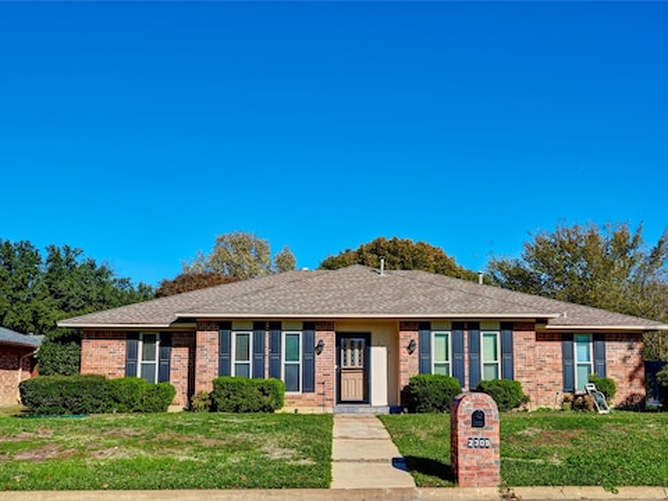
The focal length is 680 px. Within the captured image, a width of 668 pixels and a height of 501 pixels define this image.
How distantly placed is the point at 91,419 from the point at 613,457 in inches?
408

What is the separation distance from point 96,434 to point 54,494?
3692mm

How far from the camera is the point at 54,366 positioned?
26378 millimetres

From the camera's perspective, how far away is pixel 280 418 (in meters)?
15.1

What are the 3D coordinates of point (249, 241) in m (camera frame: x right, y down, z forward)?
(-6.63, -0.71, 53.41)

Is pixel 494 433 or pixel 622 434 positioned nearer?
pixel 494 433

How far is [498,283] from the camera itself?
144 ft

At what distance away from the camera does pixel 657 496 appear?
8.88 meters

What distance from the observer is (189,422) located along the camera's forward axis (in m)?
14.1

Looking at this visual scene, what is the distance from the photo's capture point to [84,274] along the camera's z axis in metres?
40.5

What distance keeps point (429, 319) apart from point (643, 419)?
6.03 metres

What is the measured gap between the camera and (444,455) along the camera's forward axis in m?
10.7

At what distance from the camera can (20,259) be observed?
4034 centimetres

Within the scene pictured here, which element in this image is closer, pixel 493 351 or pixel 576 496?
pixel 576 496

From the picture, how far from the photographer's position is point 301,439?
1227 cm

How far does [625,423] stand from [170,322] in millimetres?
12404

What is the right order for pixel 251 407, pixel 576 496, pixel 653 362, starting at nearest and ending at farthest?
pixel 576 496 → pixel 251 407 → pixel 653 362

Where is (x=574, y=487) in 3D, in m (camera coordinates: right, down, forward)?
(3.23, 3.19, 9.06)

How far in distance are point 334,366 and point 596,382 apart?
7.65 m

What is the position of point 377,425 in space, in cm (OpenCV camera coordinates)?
(94, 374, 1448)

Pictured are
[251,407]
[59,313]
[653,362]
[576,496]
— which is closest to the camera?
[576,496]

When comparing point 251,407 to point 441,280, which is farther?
point 441,280

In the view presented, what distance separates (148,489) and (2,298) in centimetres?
3298
